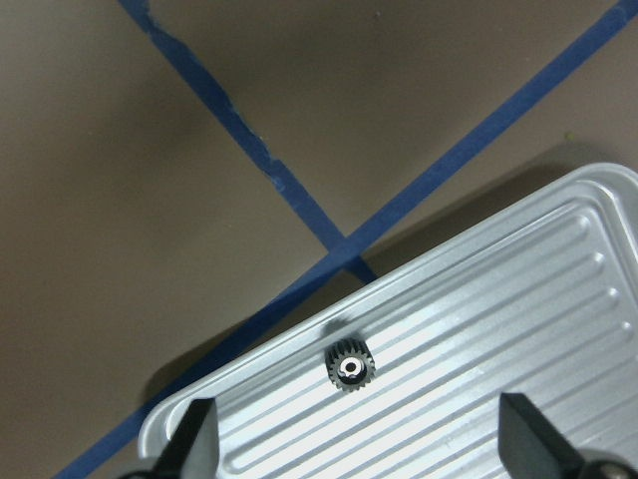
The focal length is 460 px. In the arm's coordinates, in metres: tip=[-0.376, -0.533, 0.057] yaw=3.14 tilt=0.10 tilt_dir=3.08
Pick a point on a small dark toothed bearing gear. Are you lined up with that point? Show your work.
Small dark toothed bearing gear: pixel (349, 358)
Spot straight below the gripper: (337, 356)
Error right in the image: about 0.006 m
Error up in the image: about -0.002 m
Image right, in the arm's axes = (cos(yaw), sin(yaw)) = (cos(3.14), sin(3.14)) = (-1.000, 0.002)
Image up, in the arm's axes = (-sin(yaw), cos(yaw)) = (-0.002, -1.000)
Move = error right * image right + error up * image up = 0.006 * (-1.000, 0.002) + (-0.002) * (-0.002, -1.000) = (-0.006, 0.002) m
Target = tip + move = (-0.376, -0.533) + (-0.006, 0.002) = (-0.382, -0.531) m
Length of the move = sqrt((-0.006)^2 + 0.002^2) = 0.006 m
Lined up (within 0.02 m)? 0.006 < 0.02, so yes
